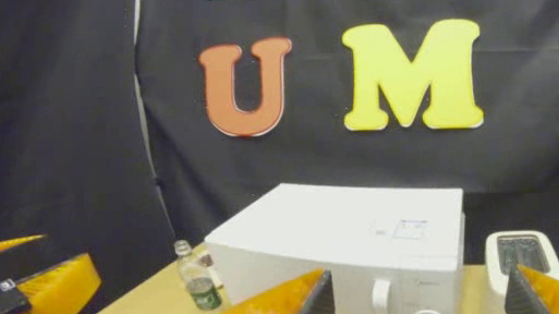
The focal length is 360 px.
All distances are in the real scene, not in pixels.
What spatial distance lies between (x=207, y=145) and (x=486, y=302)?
3.146 ft

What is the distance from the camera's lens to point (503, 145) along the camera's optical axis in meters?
0.71

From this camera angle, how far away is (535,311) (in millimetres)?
83

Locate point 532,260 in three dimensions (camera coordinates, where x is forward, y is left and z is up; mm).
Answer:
(450, -405, -210)

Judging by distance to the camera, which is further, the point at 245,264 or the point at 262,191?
the point at 262,191

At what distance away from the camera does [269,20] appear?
37.95 inches

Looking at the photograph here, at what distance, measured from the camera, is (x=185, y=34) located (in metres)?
1.11

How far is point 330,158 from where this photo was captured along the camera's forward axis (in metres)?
0.96

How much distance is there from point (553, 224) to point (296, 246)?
0.67m

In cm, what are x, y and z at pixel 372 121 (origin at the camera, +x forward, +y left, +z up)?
(89.1, -24.2, 10.6)

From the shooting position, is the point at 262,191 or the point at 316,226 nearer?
the point at 316,226

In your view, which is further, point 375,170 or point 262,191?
point 262,191

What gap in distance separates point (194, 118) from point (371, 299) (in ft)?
2.97

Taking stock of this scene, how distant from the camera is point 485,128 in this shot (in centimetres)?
73.2

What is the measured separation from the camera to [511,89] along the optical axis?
0.68m

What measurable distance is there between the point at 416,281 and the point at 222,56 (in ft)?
3.03

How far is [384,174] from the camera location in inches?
35.18

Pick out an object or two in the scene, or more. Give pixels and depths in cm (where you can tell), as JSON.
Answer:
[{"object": "water bottle", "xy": [202, 285]}, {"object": "white toaster", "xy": [494, 313], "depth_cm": 42.5}]
